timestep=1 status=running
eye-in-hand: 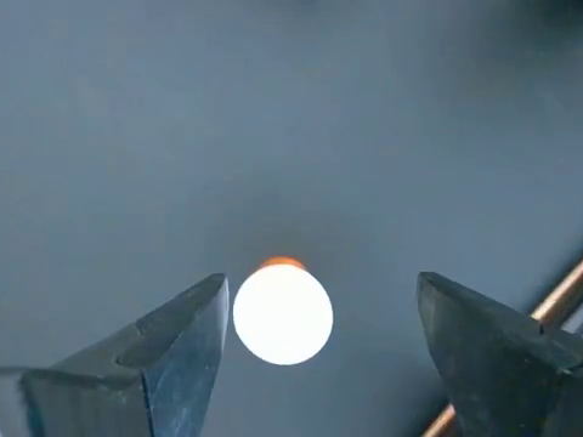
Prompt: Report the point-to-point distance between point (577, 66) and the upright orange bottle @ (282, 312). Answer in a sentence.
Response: They're about 24.5 centimeters apart.

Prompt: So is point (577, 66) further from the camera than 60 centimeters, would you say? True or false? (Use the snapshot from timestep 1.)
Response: false

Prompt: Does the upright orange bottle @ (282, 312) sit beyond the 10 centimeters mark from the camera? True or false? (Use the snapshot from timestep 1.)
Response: true

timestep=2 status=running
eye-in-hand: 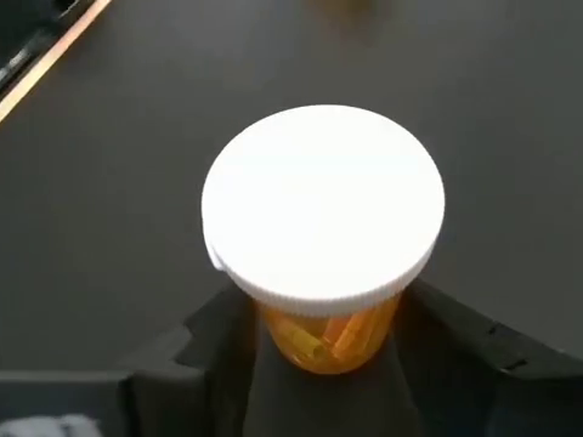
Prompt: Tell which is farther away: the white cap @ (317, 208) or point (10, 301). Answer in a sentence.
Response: It would be point (10, 301).

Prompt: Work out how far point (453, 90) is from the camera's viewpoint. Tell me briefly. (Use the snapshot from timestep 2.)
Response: Around 18.2 centimeters.

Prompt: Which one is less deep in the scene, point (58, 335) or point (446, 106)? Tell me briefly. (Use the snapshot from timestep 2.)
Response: Point (58, 335), by the look of it.

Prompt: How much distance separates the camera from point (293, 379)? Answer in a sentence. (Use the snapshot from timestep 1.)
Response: Point (293, 379) sits about 25.4 centimeters away.

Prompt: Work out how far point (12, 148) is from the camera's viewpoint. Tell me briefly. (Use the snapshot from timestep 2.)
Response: Somewhere near 21.0 centimeters.

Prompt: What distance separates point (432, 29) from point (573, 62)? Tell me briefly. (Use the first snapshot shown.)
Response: Roughly 9.4 centimeters.

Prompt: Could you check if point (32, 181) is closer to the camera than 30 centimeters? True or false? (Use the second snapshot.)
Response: true

